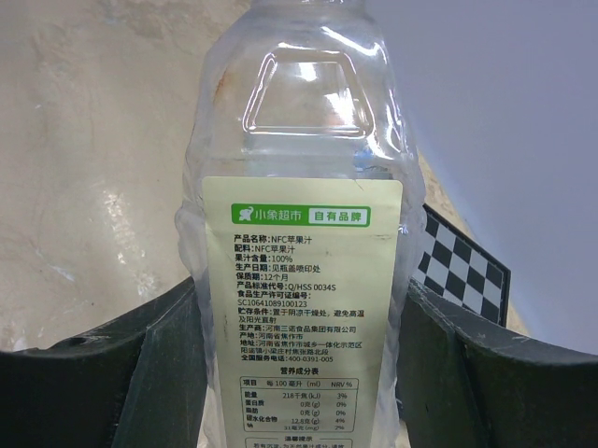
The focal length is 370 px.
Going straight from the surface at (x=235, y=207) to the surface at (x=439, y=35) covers 26.8 inches.
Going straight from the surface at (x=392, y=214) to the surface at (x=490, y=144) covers 23.9 inches.
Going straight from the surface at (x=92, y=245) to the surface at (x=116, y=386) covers 13.5 inches.
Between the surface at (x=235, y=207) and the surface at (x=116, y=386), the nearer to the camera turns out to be the surface at (x=116, y=386).
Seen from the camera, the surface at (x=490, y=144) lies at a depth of 24.1 inches.
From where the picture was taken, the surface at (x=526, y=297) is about 24.6 inches away.
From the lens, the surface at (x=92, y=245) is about 14.2 inches away.
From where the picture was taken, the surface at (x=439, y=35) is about 24.8 inches away.
